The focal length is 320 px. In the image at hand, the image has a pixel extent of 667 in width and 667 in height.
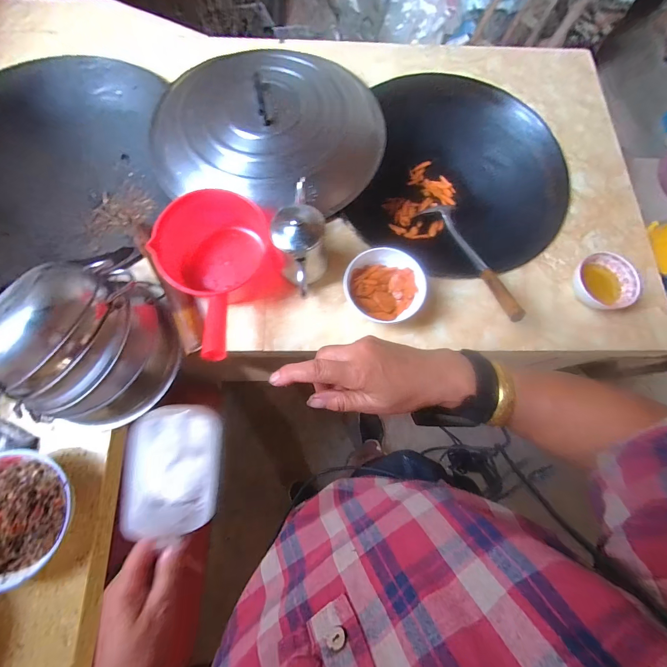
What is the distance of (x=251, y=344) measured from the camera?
0.594 m

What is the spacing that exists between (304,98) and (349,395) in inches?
25.62

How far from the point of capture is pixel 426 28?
1635 mm

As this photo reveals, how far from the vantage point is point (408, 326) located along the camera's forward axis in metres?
0.605

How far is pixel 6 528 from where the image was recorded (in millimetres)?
466

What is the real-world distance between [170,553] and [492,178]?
97.0cm

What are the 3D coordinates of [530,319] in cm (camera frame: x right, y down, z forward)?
(37.2, -2.6, 61.1)

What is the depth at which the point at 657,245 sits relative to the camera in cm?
69.1

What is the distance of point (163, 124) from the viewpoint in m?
0.658

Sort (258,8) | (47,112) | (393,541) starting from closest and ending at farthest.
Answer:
(393,541), (47,112), (258,8)

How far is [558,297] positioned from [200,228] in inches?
26.92

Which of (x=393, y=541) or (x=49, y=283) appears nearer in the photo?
(x=393, y=541)

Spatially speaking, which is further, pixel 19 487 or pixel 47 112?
pixel 47 112

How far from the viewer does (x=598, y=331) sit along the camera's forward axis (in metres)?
0.620

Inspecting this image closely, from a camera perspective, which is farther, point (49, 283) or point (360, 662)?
point (49, 283)

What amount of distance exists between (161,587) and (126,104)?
104.6cm

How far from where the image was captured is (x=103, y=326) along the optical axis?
0.492m

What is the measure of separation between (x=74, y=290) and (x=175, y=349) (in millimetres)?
169

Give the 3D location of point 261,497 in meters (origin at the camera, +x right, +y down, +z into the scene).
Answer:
(-0.284, 0.651, 1.281)

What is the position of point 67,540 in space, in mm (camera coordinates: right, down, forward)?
(-417, 324, 505)

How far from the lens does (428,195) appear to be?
0.856 m

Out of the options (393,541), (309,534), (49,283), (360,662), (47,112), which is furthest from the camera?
(47,112)

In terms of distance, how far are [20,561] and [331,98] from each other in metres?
0.952
